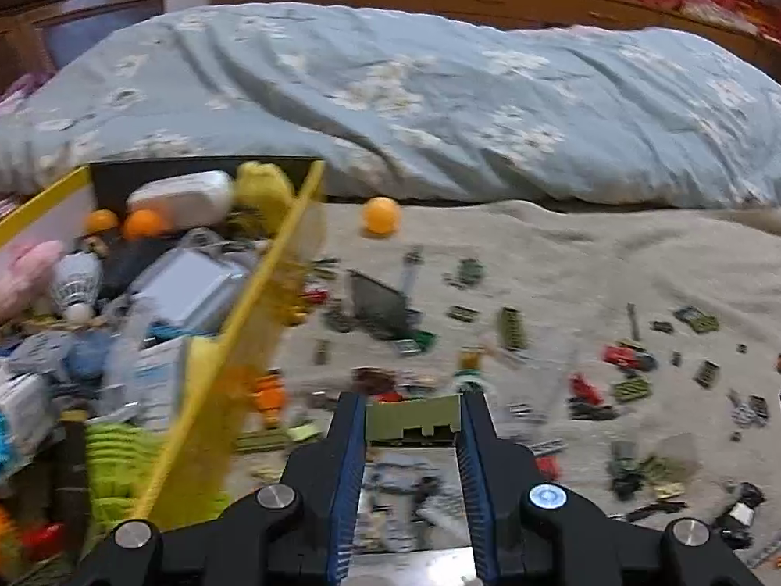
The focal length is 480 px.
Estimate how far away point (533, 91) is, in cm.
64.1
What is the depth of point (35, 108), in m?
0.65
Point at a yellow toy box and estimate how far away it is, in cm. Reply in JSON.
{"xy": [234, 335], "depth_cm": 25.1}
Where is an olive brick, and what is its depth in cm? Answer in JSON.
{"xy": [414, 419], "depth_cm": 11.2}
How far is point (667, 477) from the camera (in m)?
0.26
